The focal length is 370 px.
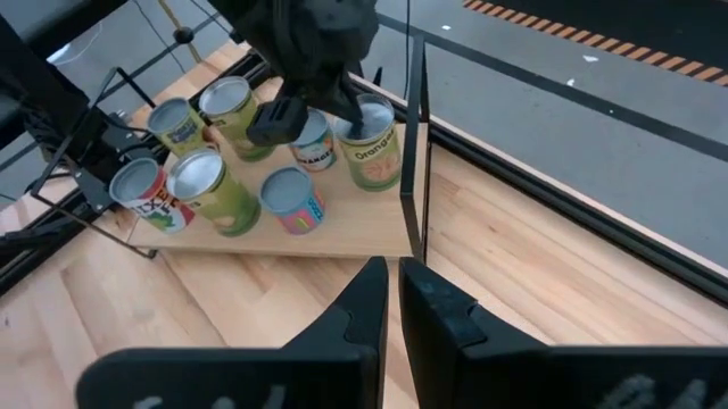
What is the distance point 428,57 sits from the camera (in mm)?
1938

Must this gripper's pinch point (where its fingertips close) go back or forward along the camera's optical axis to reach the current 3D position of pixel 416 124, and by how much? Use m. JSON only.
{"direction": "forward", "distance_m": 0.225}

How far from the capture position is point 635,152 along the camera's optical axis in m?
1.392

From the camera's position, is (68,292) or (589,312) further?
(68,292)

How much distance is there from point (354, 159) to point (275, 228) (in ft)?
0.454

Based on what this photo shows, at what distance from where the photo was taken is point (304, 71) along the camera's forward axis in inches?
12.25

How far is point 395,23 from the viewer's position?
215.9cm

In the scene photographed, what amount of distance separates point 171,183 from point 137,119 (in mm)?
414

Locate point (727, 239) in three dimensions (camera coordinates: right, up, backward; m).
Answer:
(1.174, -0.102, -1.180)

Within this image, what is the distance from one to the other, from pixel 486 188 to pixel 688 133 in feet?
4.646

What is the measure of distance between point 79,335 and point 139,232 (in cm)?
16.3

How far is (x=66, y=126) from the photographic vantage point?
49.6cm

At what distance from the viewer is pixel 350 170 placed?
45.7 cm

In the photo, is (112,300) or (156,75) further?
(156,75)

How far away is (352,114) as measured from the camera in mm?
389

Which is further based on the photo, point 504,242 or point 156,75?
point 156,75

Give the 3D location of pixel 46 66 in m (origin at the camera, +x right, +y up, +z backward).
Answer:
(-0.392, 0.176, -0.459)

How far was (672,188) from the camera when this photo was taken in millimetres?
1296

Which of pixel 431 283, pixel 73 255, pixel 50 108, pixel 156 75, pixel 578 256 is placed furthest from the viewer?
pixel 156 75

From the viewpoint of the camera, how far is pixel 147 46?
2543 millimetres

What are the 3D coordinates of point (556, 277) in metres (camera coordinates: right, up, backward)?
(0.220, -0.079, -0.415)

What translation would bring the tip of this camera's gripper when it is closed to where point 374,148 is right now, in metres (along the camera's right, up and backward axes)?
(0.005, 0.083, -0.299)

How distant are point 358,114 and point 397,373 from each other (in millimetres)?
281

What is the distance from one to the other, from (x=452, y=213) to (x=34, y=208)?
72.9 cm

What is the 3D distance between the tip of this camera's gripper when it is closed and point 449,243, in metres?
0.367

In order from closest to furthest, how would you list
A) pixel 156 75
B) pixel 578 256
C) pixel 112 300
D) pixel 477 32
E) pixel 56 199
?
pixel 578 256, pixel 112 300, pixel 56 199, pixel 477 32, pixel 156 75

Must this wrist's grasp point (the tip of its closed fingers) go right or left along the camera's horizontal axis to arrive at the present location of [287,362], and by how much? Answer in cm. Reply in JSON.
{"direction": "left", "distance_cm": 1.8}
